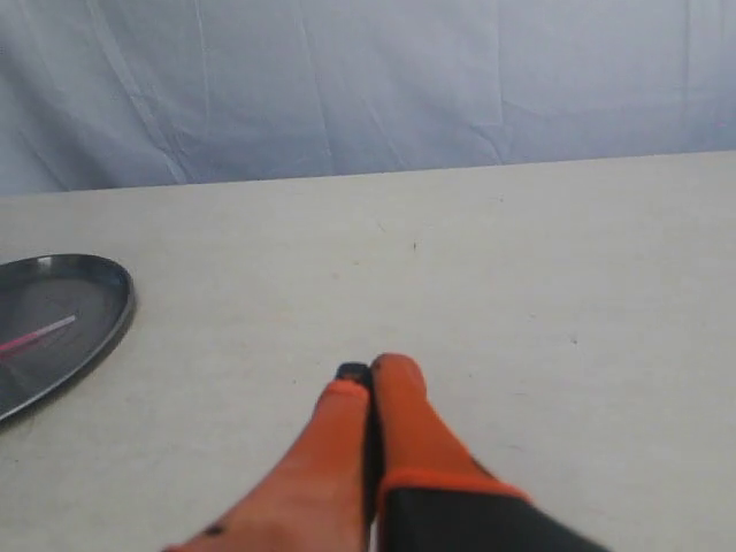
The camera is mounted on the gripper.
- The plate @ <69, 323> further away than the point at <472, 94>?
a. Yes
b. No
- b
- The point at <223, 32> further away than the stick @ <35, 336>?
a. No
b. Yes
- b
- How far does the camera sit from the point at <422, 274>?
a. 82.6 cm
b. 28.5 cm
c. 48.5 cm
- c
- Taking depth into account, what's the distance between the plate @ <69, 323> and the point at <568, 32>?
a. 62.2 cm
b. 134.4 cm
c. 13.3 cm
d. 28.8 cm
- a
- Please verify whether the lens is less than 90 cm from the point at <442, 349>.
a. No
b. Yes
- b
